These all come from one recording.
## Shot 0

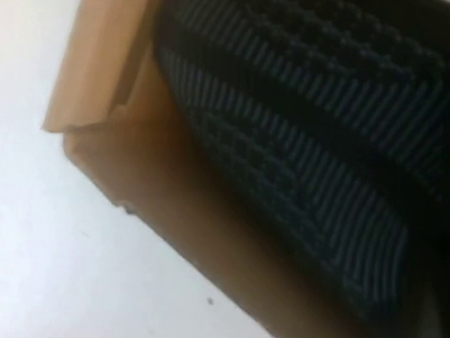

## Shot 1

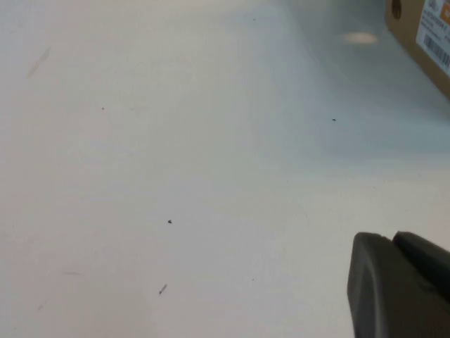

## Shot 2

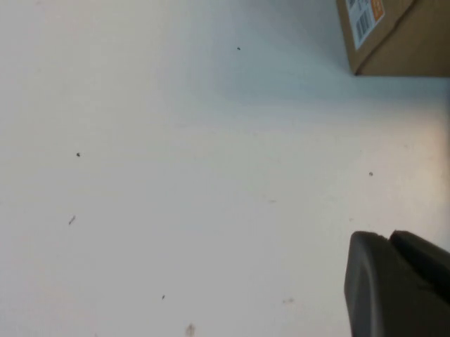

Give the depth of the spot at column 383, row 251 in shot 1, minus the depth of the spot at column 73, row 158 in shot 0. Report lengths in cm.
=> -9.5 centimetres
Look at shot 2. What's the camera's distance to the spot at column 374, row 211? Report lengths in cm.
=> 36.0 centimetres
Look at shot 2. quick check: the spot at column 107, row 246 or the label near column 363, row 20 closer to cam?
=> The spot at column 107, row 246
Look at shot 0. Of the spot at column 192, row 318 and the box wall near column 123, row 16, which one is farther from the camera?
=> The spot at column 192, row 318
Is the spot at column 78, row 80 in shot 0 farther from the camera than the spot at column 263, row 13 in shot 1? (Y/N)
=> N
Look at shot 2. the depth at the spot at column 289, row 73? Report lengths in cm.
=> 39.0 centimetres
